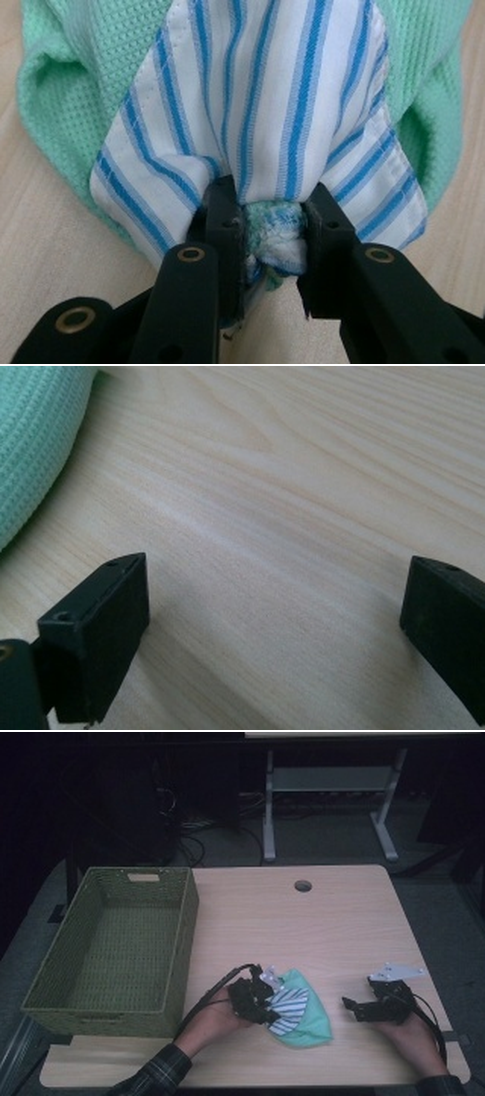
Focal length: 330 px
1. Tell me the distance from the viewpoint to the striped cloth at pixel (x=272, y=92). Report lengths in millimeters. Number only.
76
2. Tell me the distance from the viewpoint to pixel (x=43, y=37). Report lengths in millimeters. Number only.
99
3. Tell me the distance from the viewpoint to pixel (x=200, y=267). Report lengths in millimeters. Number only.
66
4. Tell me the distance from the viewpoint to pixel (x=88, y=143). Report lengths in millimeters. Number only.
95
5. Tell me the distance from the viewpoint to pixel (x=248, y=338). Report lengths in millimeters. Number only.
109
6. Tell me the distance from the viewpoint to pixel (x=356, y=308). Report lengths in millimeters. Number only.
70
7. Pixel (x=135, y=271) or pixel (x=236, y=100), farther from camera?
pixel (x=135, y=271)
